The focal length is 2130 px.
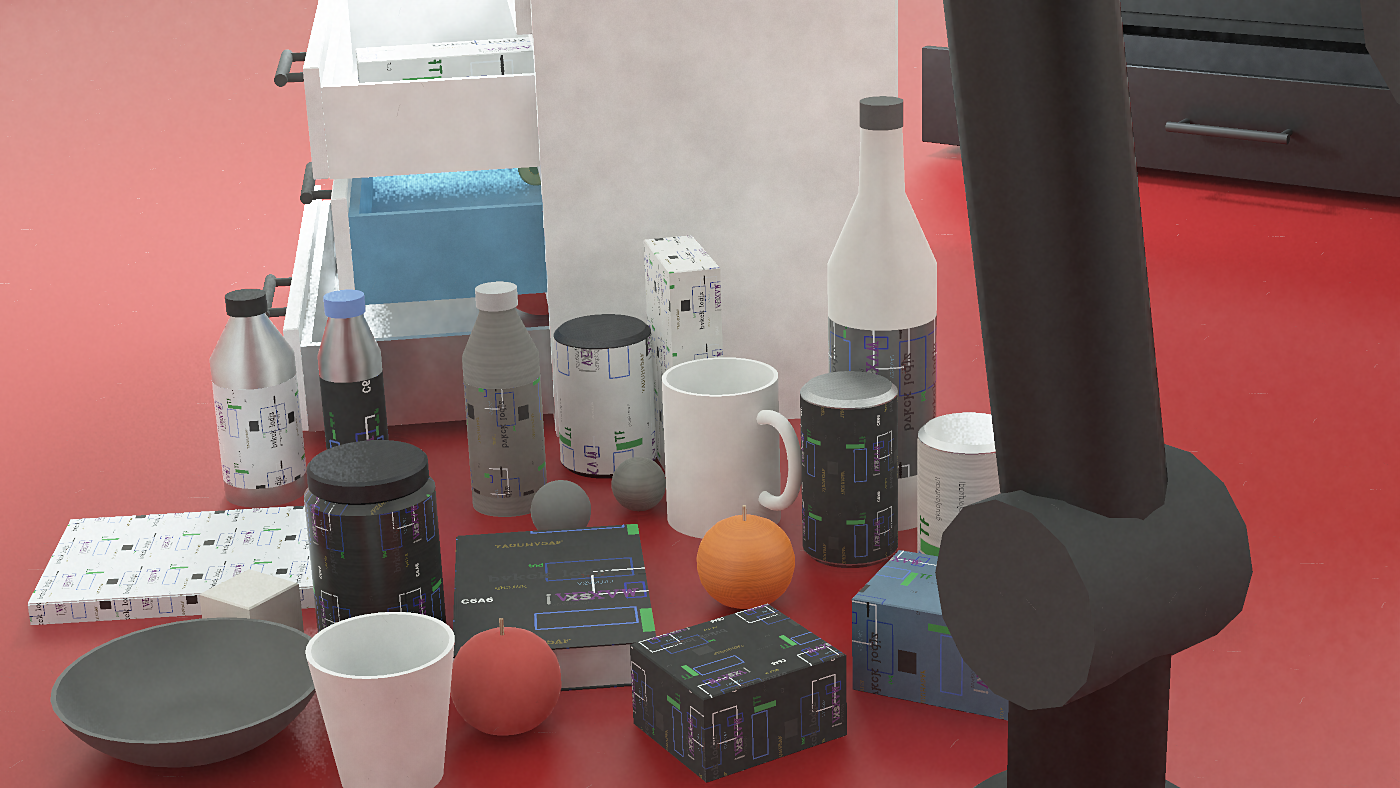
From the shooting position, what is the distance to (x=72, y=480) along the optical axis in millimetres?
1654

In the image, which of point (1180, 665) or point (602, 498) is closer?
point (1180, 665)

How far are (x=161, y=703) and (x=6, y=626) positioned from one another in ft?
0.594

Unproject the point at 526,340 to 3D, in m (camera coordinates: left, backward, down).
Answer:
(0.125, -1.532, -0.038)

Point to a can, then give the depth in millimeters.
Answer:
[604,393], 1594 millimeters

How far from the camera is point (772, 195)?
65.54 inches

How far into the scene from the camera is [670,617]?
4.567ft

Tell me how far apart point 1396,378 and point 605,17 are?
72.4 centimetres

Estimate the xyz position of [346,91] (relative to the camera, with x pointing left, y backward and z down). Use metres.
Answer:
(0.268, -1.616, -0.229)

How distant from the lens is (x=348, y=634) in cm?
121.3

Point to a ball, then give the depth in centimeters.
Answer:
[638,483], 153.7 centimeters

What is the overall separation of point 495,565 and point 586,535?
73 mm

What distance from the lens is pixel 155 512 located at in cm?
158.8

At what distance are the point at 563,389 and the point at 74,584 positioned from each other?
0.386m

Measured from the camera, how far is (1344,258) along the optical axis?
6.892ft

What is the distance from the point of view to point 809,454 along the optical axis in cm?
143.9

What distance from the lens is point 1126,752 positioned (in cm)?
102.0

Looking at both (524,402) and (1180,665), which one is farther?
(524,402)

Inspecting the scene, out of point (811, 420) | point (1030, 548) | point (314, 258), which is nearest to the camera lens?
point (1030, 548)
